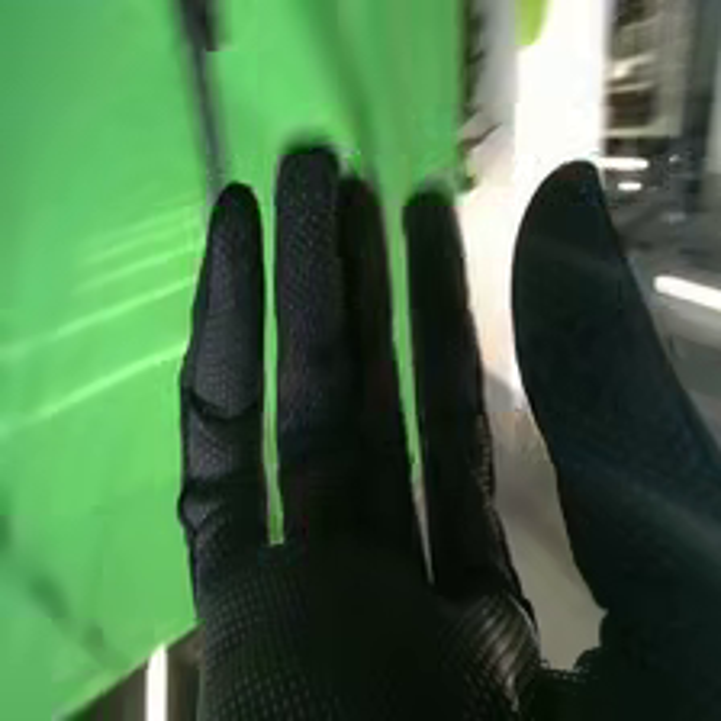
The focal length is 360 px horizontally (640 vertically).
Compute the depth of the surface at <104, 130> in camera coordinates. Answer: 899 millimetres
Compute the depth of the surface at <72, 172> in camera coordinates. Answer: 894 millimetres
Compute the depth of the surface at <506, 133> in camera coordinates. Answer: 2069 millimetres
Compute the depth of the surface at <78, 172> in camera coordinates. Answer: 898 millimetres
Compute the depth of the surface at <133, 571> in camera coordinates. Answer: 1124 millimetres
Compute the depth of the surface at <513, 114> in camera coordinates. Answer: 2063 millimetres
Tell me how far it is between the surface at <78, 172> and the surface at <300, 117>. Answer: 567 millimetres
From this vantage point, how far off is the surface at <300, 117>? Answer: 1058 millimetres
